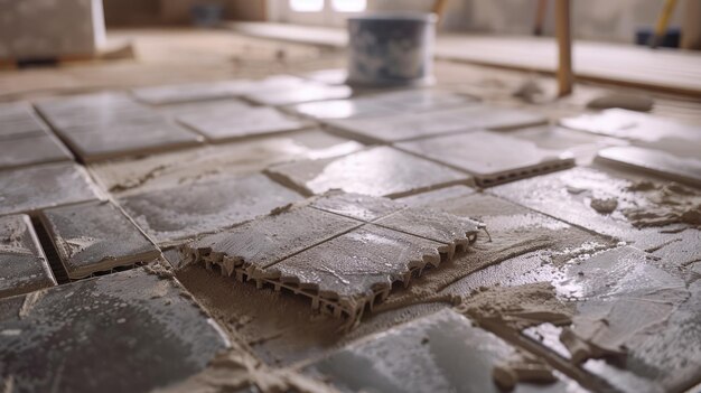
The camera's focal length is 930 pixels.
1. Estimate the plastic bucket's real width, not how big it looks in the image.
0.21 m
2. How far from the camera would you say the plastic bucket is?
2.24 m
